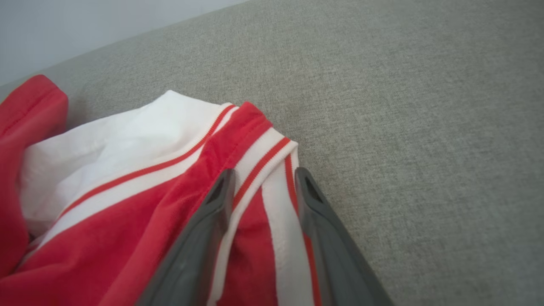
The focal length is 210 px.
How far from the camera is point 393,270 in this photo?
8.9cm

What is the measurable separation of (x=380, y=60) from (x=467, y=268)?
5.37 inches

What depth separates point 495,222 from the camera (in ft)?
0.31

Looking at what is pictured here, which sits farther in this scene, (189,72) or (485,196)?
(189,72)

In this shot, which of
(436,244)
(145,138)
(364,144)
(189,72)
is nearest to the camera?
(436,244)

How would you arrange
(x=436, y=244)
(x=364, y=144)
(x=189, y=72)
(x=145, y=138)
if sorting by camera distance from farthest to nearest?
1. (x=189, y=72)
2. (x=145, y=138)
3. (x=364, y=144)
4. (x=436, y=244)

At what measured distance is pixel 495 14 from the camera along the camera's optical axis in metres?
0.19

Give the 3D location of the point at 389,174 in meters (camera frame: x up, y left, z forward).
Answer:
(-0.012, -0.062, 0.109)

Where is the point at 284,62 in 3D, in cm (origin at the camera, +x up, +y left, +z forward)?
(6.7, -1.0, 15.7)

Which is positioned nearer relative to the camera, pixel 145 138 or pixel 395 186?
pixel 395 186

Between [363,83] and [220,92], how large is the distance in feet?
0.32

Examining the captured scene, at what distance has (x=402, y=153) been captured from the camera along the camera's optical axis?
115 mm

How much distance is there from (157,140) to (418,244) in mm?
158

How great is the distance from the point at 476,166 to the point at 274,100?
120mm

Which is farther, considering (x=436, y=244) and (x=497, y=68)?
(x=497, y=68)

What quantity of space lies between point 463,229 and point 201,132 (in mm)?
151

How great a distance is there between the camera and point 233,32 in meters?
0.19

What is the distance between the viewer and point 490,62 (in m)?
0.15

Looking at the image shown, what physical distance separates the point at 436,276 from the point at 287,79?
5.32 inches

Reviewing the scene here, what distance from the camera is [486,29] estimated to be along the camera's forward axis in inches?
6.90

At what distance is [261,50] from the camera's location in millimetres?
168

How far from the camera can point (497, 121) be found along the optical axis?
123 mm

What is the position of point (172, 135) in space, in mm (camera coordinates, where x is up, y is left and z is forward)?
(11, 66, 140)
